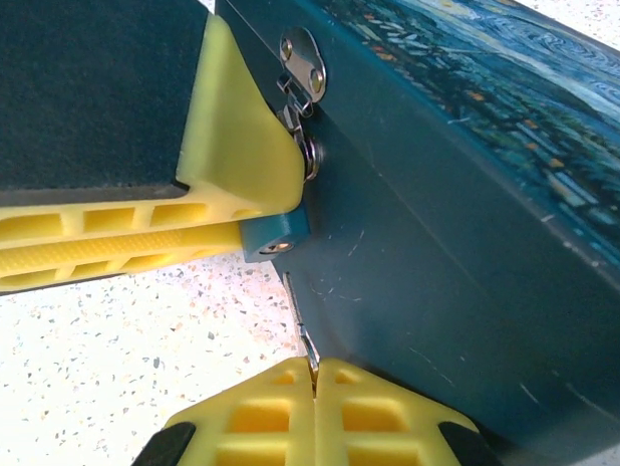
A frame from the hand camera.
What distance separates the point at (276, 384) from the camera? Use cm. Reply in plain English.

The z-distance from the camera to the point at (276, 384) is 7.8 centimetres.

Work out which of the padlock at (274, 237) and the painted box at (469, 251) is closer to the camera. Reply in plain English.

Comparing how far the padlock at (274, 237) and the painted box at (469, 251) are from the camera, the nearer is the painted box.

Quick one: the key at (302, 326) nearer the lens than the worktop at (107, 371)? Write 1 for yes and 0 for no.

1

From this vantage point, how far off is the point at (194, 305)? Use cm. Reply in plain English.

The z-distance from the camera to the point at (194, 305) is 18.8 centimetres.

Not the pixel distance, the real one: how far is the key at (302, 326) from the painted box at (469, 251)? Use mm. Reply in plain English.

The key at (302, 326) and the painted box at (469, 251) sit about 73 millimetres from each other.

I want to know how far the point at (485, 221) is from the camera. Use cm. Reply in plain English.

The camera is separated from the point at (485, 221) by 5.3 centimetres.

